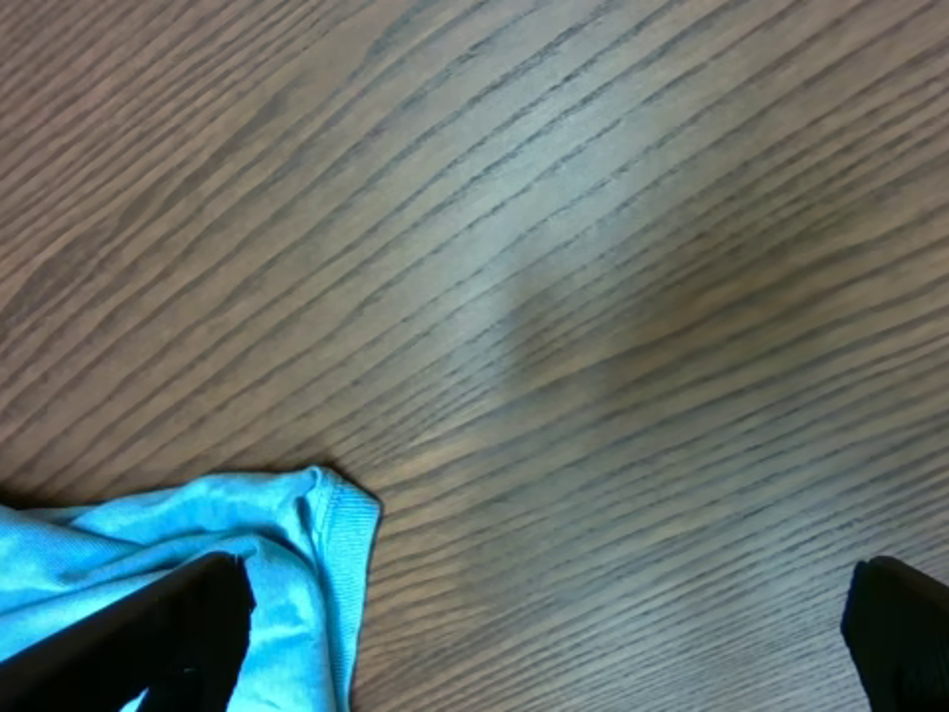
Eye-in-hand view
[request] Going 0.2m along the direction the fingers point: short of the cloth located at column 24, row 570 still?
A. No
B. Yes
[reply] A
[request] How far to the left or right of where the gripper is pointing is the cloth located at column 24, row 570?
A. 0.184m to the right
B. 0.184m to the left
[reply] B
